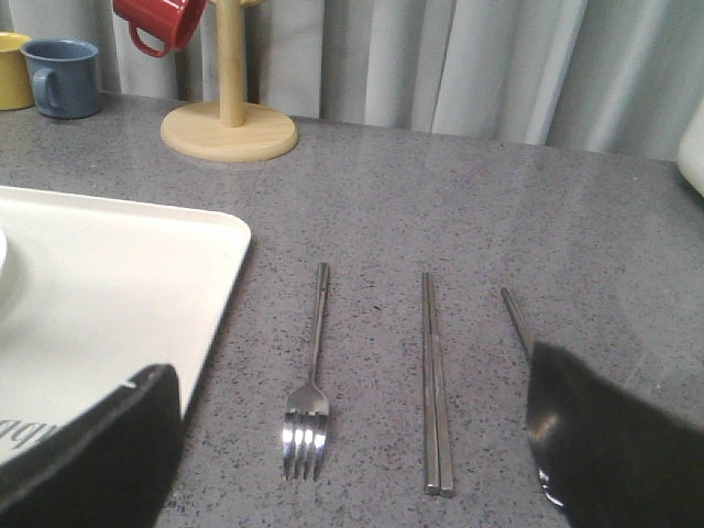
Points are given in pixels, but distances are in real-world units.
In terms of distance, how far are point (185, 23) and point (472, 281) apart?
368mm

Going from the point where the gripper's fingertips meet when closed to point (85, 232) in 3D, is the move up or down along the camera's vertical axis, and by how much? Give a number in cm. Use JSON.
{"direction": "up", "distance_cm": 4.7}

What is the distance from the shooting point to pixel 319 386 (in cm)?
33.0

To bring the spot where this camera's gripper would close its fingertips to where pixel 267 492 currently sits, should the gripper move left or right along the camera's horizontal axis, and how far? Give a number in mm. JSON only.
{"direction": "left", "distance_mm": 43}

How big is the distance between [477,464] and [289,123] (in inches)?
17.39

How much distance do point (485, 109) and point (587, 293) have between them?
31.9 centimetres

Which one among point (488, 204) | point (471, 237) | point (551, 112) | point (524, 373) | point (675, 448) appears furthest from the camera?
point (551, 112)

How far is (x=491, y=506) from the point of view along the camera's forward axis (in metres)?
0.275

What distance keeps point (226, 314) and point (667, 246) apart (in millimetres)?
409

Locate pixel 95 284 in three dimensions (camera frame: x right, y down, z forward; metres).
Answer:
(-0.176, 0.023, 0.379)

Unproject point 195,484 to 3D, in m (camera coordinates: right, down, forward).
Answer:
(-0.075, 0.115, 0.268)

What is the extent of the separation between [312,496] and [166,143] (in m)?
0.425

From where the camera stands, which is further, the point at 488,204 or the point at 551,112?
the point at 551,112

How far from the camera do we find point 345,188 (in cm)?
53.9

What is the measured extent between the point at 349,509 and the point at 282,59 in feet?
1.733

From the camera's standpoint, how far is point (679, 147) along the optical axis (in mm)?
621

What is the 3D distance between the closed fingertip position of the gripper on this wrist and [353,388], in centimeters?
21.8

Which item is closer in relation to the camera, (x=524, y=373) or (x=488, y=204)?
(x=524, y=373)

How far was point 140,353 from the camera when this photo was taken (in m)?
0.333

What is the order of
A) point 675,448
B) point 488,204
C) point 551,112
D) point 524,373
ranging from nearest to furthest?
point 675,448 → point 524,373 → point 488,204 → point 551,112

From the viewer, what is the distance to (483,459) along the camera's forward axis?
0.976 feet

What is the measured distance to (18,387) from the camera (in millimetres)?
303

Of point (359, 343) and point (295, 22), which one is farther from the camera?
point (295, 22)

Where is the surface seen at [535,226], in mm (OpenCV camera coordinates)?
(178, -24, 518)

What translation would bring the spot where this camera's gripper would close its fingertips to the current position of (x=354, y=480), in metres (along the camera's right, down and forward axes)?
(0.000, 0.085, 0.163)

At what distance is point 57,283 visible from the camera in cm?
37.6

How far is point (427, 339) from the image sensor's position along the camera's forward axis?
369 millimetres
